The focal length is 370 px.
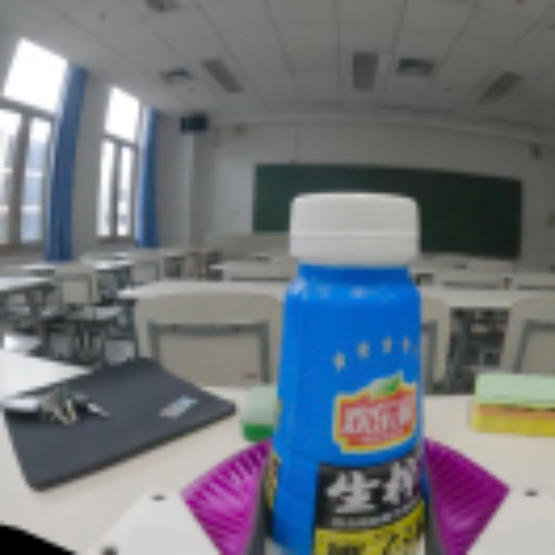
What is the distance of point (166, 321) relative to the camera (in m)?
0.99

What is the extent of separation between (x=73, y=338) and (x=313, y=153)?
5.34m

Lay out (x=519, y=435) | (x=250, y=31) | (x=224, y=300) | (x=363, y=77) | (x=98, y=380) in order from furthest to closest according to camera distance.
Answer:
(x=363, y=77), (x=250, y=31), (x=224, y=300), (x=98, y=380), (x=519, y=435)

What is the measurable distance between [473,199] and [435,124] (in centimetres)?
166.7

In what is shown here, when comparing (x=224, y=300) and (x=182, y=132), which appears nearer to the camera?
(x=224, y=300)

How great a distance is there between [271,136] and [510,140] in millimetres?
4849

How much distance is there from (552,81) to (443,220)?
337.7 centimetres

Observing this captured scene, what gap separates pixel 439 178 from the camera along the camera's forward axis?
246.90 inches

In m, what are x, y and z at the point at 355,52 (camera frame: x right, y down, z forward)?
(0.841, -2.869, 3.960)

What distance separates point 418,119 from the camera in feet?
20.27

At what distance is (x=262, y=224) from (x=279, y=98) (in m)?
2.27

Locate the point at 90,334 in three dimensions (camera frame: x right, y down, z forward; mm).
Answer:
(-1479, 405, 2575)

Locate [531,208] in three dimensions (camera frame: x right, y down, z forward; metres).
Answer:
(5.106, -1.538, 6.149)

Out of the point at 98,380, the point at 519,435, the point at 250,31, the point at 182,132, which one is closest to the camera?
the point at 519,435

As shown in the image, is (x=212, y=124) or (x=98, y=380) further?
(x=212, y=124)

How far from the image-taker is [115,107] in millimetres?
4758

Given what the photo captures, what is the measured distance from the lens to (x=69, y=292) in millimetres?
2314

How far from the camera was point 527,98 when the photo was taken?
14.225 ft

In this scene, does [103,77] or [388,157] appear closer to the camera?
[103,77]

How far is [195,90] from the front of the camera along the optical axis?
5.05 meters

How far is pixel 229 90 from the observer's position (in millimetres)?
5161

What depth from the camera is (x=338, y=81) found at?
4.89 meters

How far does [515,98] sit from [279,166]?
4.29 metres
